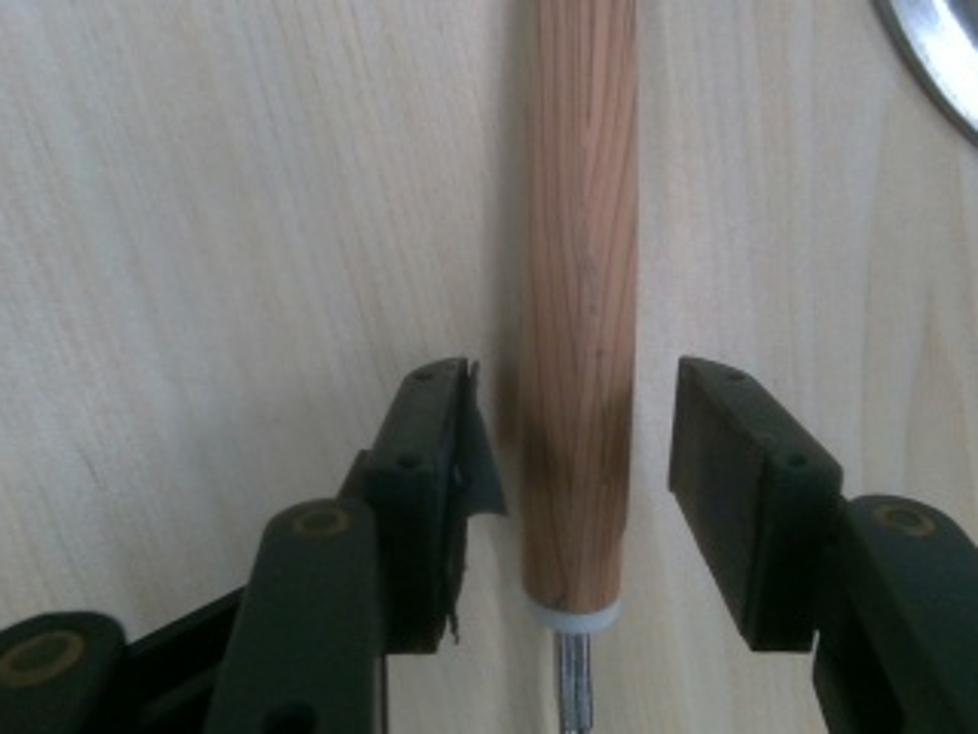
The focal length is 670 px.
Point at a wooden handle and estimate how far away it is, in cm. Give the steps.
Location: (576, 289)
Opposite edges: (527, 304), (634, 308)
Span in the image = √((634 − 527)² + (308 − 304)²) = 107 px
Physical span ≈ 1.5 cm
Distance = focal length × physical span ÷ span in the image = 670 × 1.5 ÷ 107 = 9.4 cm
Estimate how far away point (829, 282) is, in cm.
13.1
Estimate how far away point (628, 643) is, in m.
0.147
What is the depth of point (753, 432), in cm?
7.7
